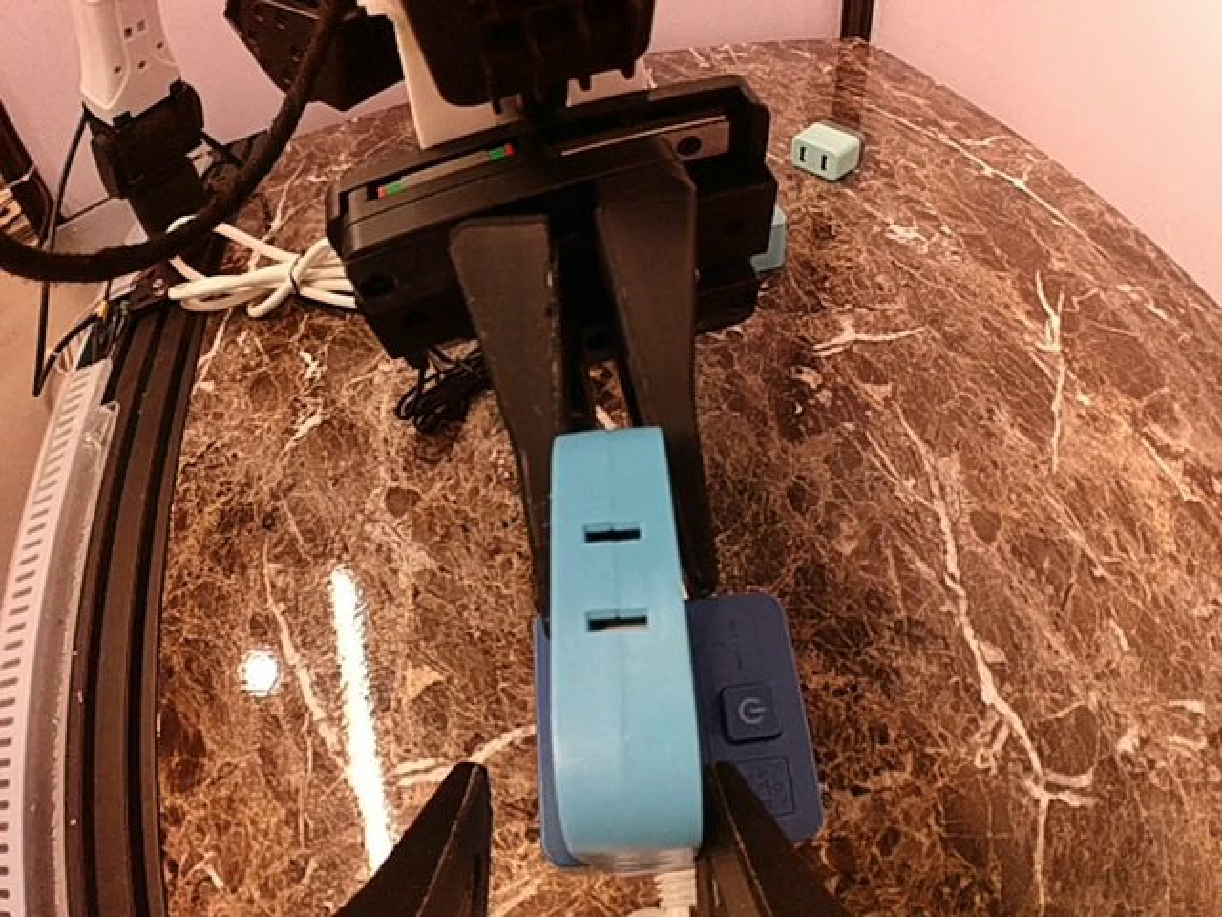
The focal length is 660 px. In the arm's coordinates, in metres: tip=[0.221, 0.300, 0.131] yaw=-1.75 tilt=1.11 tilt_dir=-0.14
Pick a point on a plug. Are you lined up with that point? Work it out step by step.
Plug: at (617, 631)
Where the gripper would land if lowered vertically: (595, 793)
Offset right in the image ≈ 0.005 m
Offset up in the image ≈ 0.014 m
Image right, in the arm's axes = (cos(yaw), sin(yaw)) = (cos(-1.75), sin(-1.75)) = (-0.178, -0.984)
Image up, in the arm's axes = (-sin(yaw), cos(yaw)) = (0.984, -0.178)
Move = offset right · image right + offset up · image up = 0.005 · (-0.178, -0.984) + 0.014 · (0.984, -0.178) = (0.013, -0.007) m
Target = tip + move = (0.221, 0.300) + (0.013, -0.007) = (0.234, 0.293) m
Distance to move = √(0.013² + (-0.007)²) = 0.015 m
Lined up (within 0.02 m)? 0.015 < 0.02, so yes
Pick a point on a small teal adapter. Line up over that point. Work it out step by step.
Small teal adapter: at (827, 149)
Where the gripper would land if lowered vertically: (595, 793)
Offset right in the image ≈ 0.156 m
Offset up in the image ≈ 0.404 m
Image right, in the arm's axes = (cos(yaw), sin(yaw)) = (cos(-1.75), sin(-1.75)) = (-0.178, -0.984)
Image up, in the arm's axes = (-sin(yaw), cos(yaw)) = (0.984, -0.178)
Move = offset right · image right + offset up · image up = 0.156 · (-0.178, -0.984) + 0.404 · (0.984, -0.178) = (0.370, -0.225) m
Target = tip + move = (0.221, 0.300) + (0.370, -0.225) = (0.591, 0.075) m
Distance to move = √(0.370² + (-0.225)²) = 0.433 m
Lined up to begin with (within 0.02 m)? 0.433 ≥ 0.02, so no
